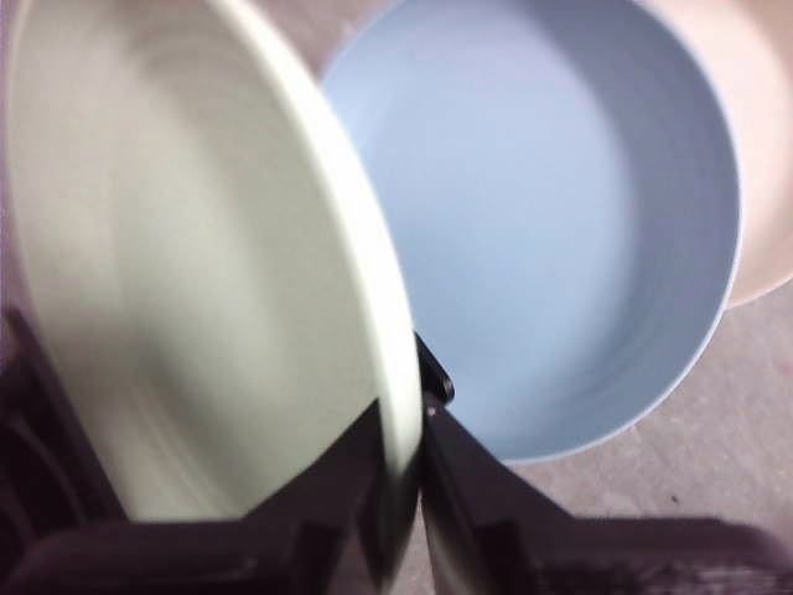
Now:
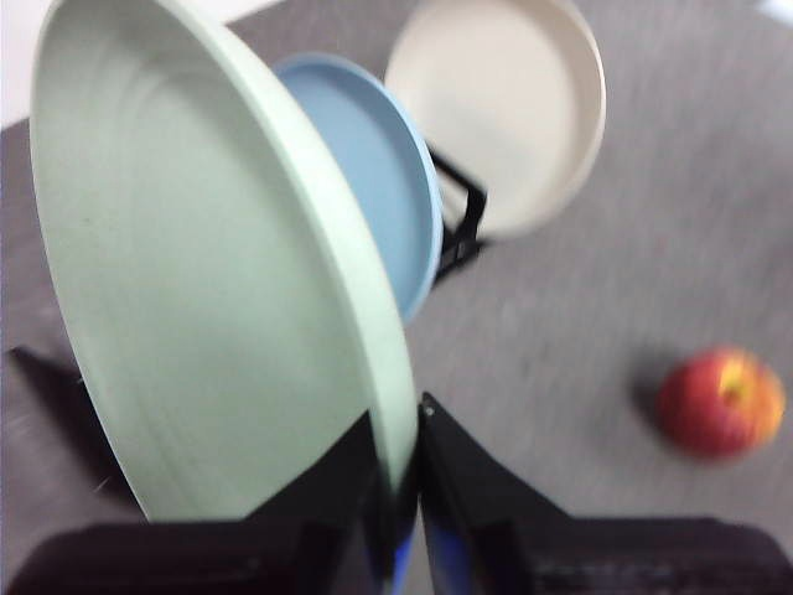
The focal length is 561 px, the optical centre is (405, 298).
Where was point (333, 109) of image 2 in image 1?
[506, 70]
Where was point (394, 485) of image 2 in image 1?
on the gripper
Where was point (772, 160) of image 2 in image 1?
out of view
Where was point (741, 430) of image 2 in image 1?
out of view
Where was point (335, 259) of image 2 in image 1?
moved
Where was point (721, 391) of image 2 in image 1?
out of view
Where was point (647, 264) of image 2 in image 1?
[770, 392]
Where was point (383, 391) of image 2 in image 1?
moved
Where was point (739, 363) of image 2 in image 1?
out of view
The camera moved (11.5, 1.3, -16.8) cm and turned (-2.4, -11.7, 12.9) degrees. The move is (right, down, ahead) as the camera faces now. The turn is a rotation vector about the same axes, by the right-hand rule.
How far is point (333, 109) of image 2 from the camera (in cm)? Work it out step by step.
Match in image 1: (506, 70)
Lens distortion: small
Corrected for the turn = (506, 70) rotated by (2.4, 11.7, -12.9) degrees = (571, -2)
Shift in x = 571 - 333 = 238 px
Pixels from centre = 571 - 405 = 166 px
Depth = (focal length * move right - pixels from centre * move ahead) / shift = (561 * 11.5 - 166 * (-16.8)) / 238 = (6451.5 - (-2788.8)) / 238 = 9240.3 / 238 = 38.8 cm
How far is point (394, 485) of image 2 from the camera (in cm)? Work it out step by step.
Match in image 1: it moves with the camera, so can't triangulate
Depth: about 10.1 cm
